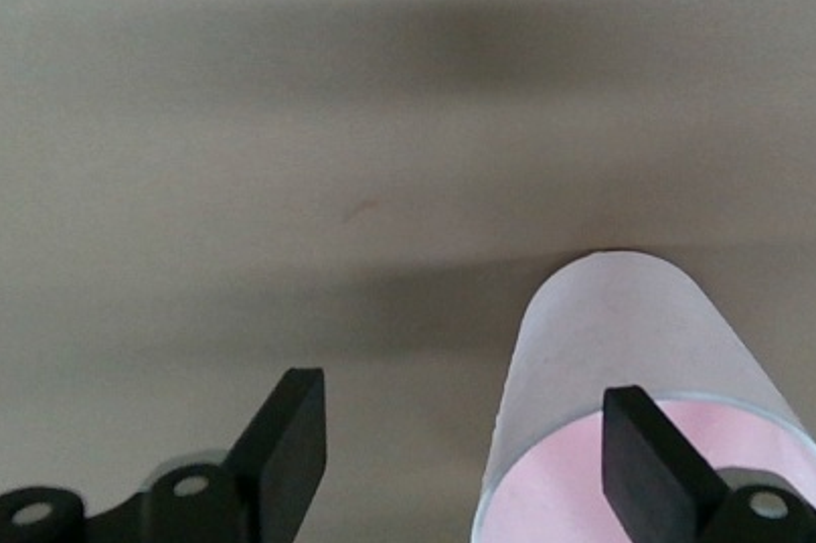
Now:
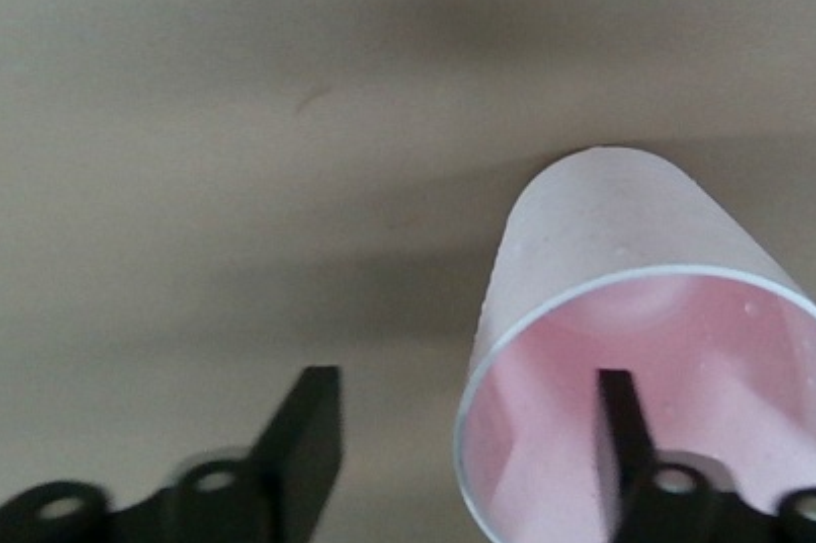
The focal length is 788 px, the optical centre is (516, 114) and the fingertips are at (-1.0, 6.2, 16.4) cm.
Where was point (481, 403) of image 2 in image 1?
[498, 510]
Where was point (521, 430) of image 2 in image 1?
[538, 536]
